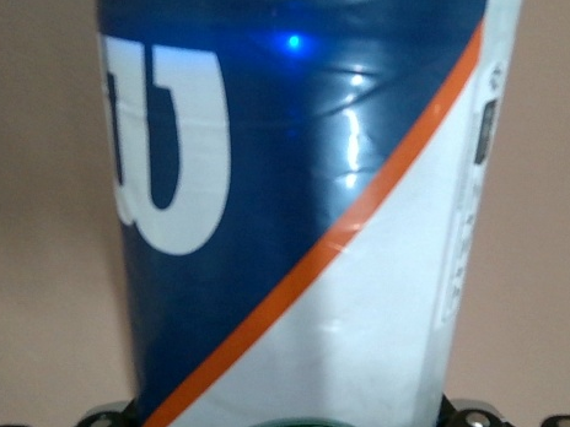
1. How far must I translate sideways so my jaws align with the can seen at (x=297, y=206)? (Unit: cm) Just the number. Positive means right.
0.5
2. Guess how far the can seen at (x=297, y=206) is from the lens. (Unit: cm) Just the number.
7.8
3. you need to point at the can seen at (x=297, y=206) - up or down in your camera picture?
up
